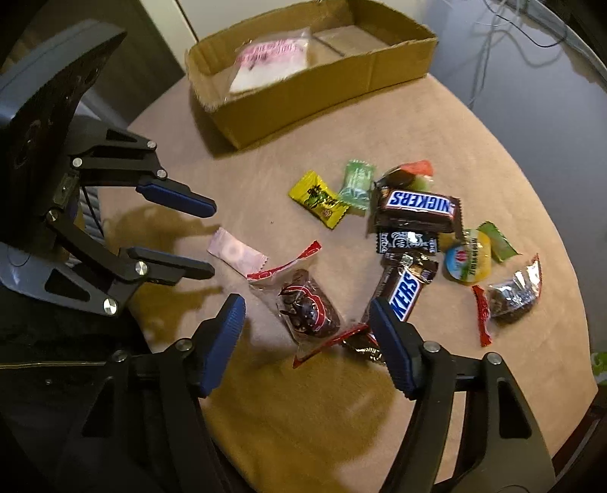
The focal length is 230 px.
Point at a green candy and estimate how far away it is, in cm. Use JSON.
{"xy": [357, 182], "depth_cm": 17.3}
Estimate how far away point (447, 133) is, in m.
0.182
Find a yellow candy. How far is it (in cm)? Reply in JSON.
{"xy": [318, 199], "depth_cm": 17.2}
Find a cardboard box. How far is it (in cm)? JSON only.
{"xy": [303, 94], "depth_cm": 16.6}
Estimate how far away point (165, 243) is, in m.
0.186
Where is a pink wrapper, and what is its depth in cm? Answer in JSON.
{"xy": [237, 252], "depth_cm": 17.6}
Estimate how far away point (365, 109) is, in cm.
19.7
